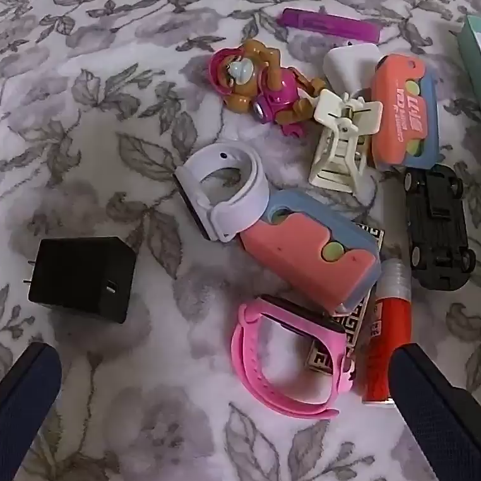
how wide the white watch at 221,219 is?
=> ~4.4 centimeters
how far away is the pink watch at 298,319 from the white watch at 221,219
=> ~6.0 centimeters
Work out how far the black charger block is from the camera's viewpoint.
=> ~19.1 centimeters
